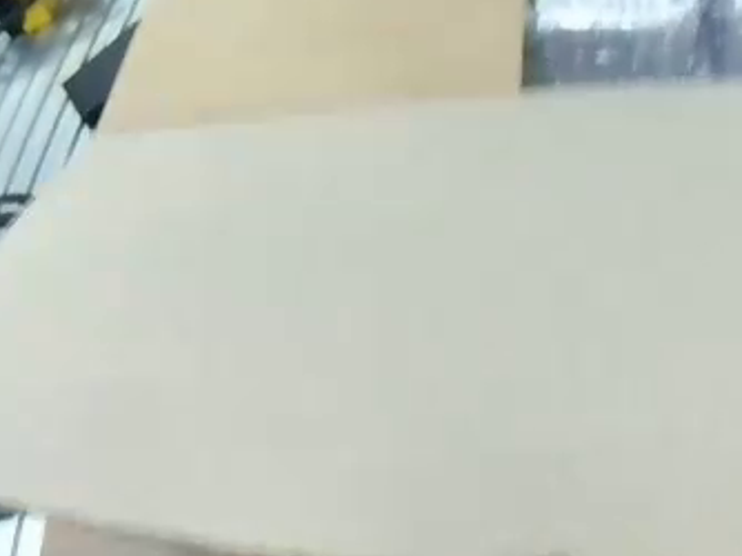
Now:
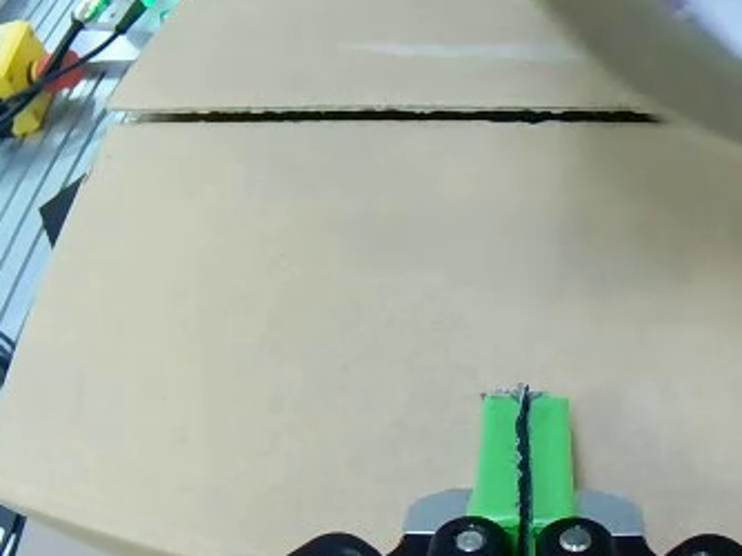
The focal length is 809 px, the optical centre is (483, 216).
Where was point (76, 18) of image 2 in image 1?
out of view
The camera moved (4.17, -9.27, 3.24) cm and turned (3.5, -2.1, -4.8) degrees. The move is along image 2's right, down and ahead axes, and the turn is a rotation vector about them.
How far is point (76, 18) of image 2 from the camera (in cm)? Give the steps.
Match in image 1: out of view, so can't triangulate
Depth ≈ 63.1 cm
